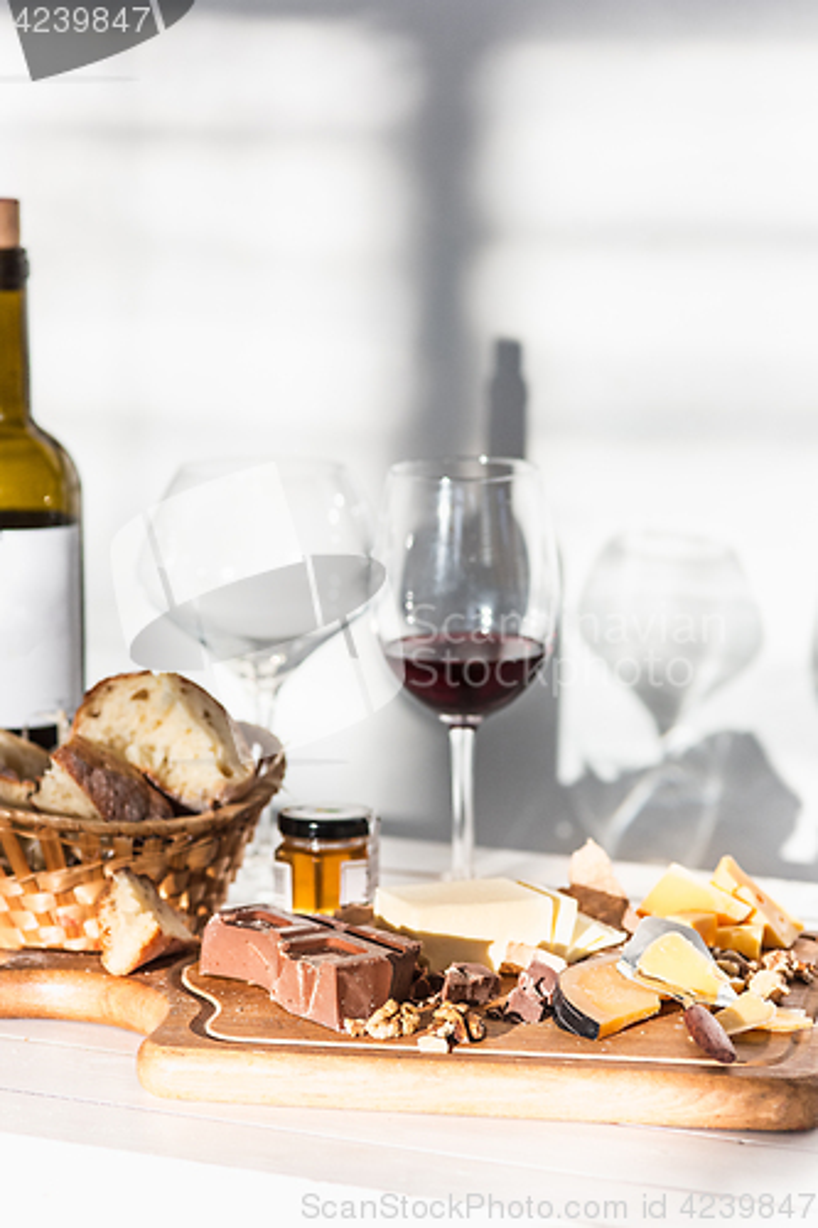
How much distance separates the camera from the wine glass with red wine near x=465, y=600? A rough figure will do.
The wine glass with red wine near x=465, y=600 sits about 111 cm away.
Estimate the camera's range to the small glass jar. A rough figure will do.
Maybe 109 cm.
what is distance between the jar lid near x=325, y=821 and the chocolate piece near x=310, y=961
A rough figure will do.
The distance is about 16 cm.
